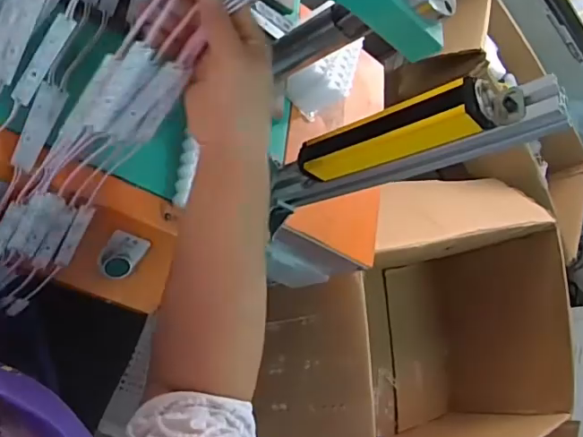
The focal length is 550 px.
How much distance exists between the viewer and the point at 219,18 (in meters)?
0.392

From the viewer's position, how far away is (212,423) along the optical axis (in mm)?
388

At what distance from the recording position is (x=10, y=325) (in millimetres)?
592

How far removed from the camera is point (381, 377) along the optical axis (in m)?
1.332

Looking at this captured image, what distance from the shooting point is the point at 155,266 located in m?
0.544

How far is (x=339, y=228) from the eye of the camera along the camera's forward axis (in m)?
0.710

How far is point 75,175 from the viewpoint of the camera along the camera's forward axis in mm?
450

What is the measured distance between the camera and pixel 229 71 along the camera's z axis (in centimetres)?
39.3

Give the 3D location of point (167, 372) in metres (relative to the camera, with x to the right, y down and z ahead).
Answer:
(-0.095, 0.125, 0.430)

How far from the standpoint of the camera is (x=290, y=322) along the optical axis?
0.832 metres
